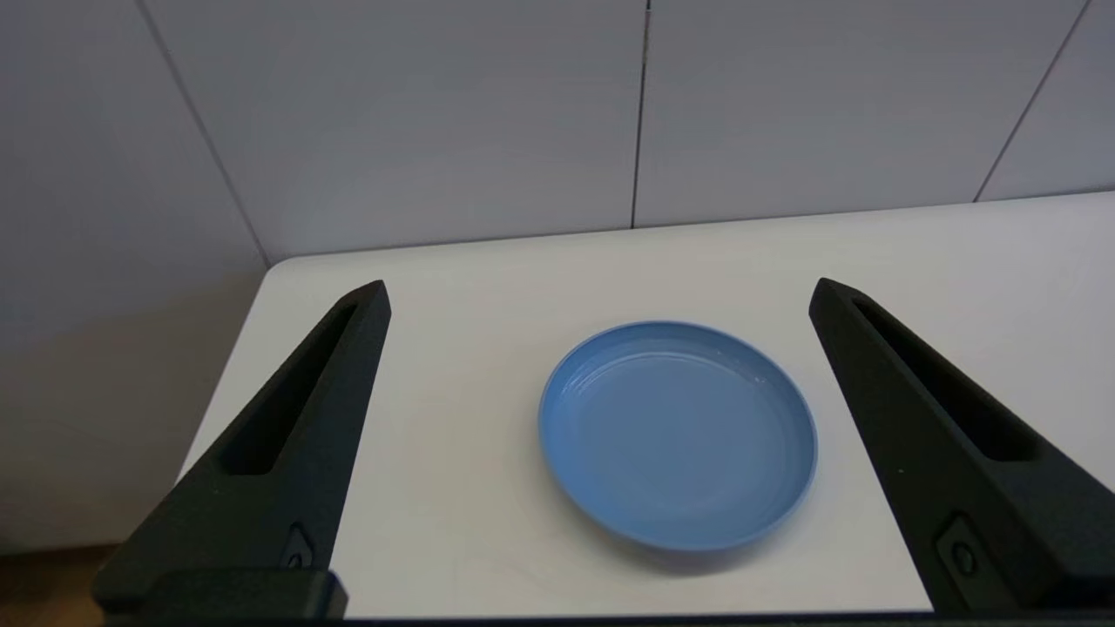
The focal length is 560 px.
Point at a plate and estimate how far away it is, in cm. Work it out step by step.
Pixel: (679, 434)
Opposite edges: (538, 424), (816, 449)
Apparent span = √((816 - 538)² + (449 - 424)²) = 279 px
Physical span ≈ 19.6 cm
Depth = focal length × physical span / apparent span = 560 × 19.6 / 279 = 39.3 cm
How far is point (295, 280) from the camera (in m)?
0.574
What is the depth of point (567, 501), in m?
0.395
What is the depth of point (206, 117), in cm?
49.6
